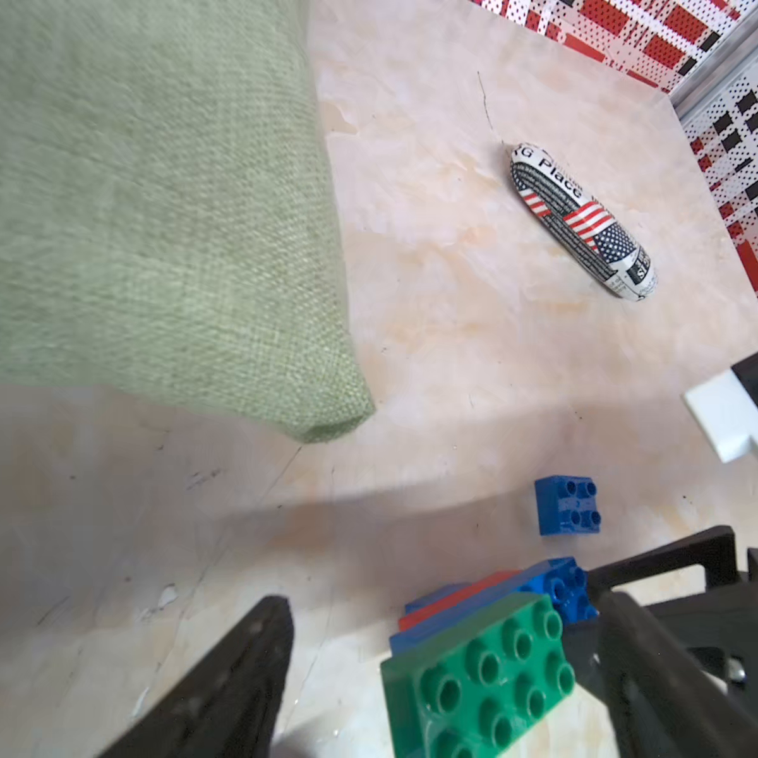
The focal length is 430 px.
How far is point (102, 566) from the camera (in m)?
0.162
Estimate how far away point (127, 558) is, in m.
0.166
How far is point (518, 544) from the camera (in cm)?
25.0
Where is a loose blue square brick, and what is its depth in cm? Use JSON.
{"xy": [568, 506], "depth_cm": 25.4}
